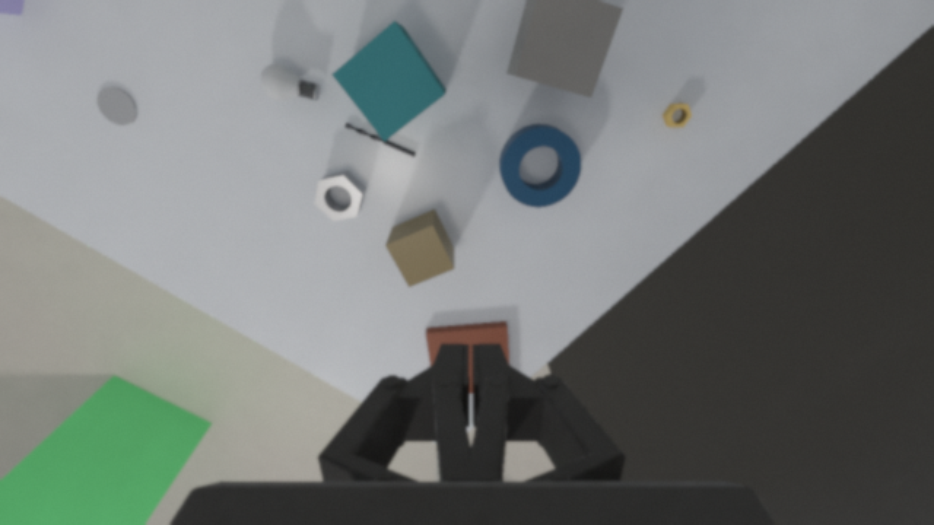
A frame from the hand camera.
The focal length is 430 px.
[request] Verify: TCP axis passes within 0.04 meters of the drill bit near (x=375, y=137). (yes/no)
[reply] no
[request] Which way should I jog the tool to line it up with the roll of tape near (x=555, y=181), left or right?
[reply] right
[request] Which one is less far from the gripper tips: the block near (x=421, y=248) or point (x=184, y=10)?
[reply] the block near (x=421, y=248)
[request] How far ahead along the tool axis is the cube near (x=390, y=80) from the TCP?
[reply] about 0.163 meters
[request] How far left or right should I steer the arm to line up with the cube near (x=390, y=80)?
[reply] 0.048 meters left
[request] Is the nut near (x=332, y=204) on the gripper's right or left side?
[reply] left
